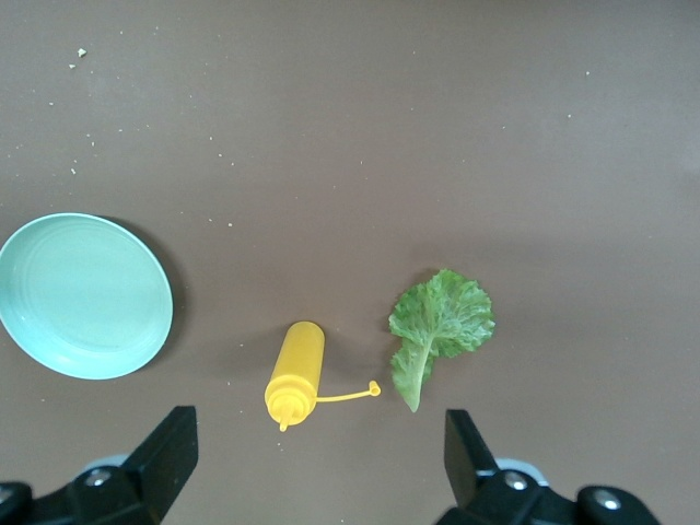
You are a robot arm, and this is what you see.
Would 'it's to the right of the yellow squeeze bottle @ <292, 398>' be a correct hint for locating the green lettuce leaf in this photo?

yes

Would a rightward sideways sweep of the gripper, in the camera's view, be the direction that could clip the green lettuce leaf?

yes

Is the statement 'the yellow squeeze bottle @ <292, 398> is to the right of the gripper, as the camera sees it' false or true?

false

